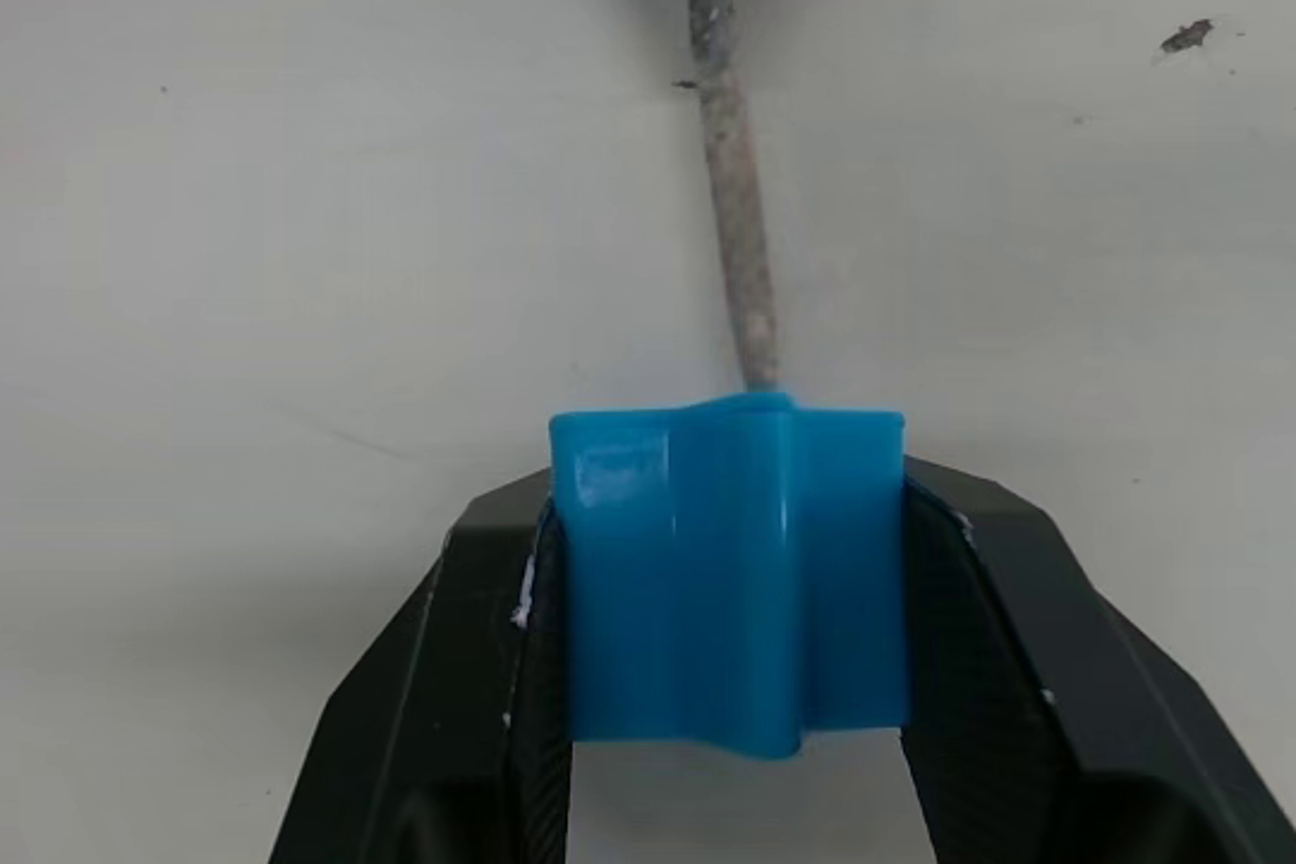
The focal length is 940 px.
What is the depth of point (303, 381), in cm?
10.7
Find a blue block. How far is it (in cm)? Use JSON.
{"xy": [736, 563], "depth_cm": 7.8}
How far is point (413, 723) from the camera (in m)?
0.063
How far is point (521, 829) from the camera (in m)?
0.061
